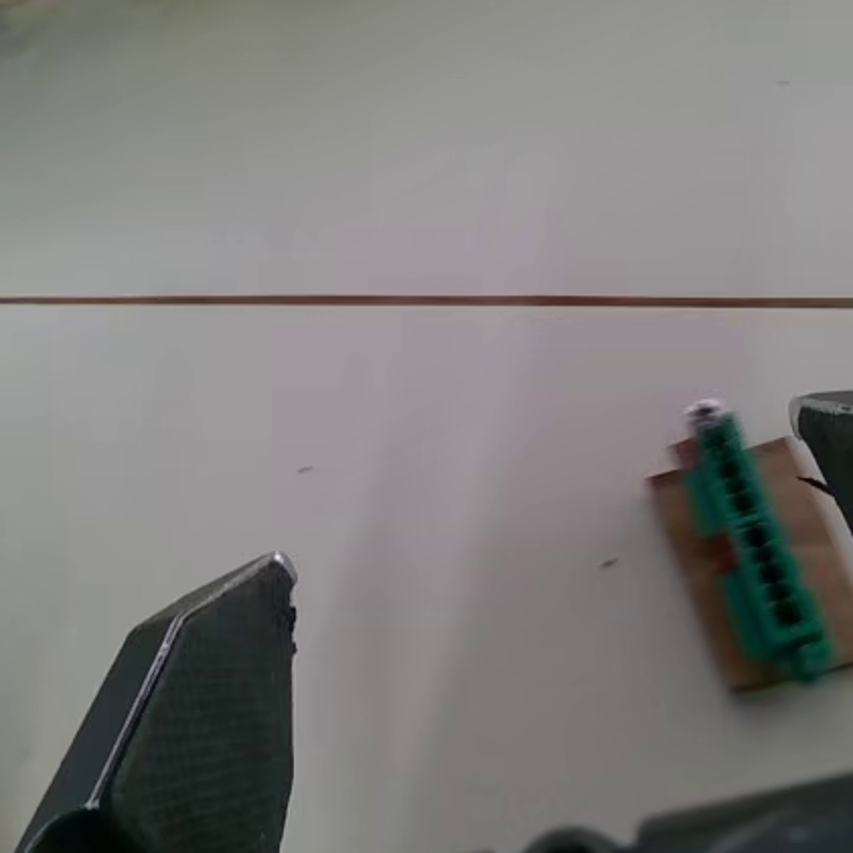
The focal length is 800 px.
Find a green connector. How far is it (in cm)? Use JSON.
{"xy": [770, 602], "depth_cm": 11.9}
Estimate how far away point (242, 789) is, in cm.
8.0
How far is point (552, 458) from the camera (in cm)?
15.9
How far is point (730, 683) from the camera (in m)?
0.122
